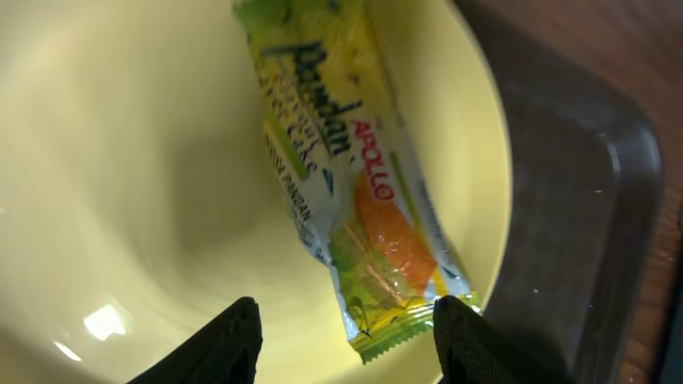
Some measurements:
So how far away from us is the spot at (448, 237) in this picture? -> Roughly 5.8 inches
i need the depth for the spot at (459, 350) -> Roughly 3.0 inches
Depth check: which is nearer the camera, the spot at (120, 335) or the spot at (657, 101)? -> The spot at (120, 335)
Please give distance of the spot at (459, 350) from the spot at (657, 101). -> Roughly 9.0 inches
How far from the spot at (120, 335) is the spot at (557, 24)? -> Roughly 9.1 inches
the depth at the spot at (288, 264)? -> Roughly 5.2 inches
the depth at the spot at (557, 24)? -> Roughly 6.8 inches
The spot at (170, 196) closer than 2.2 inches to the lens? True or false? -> False
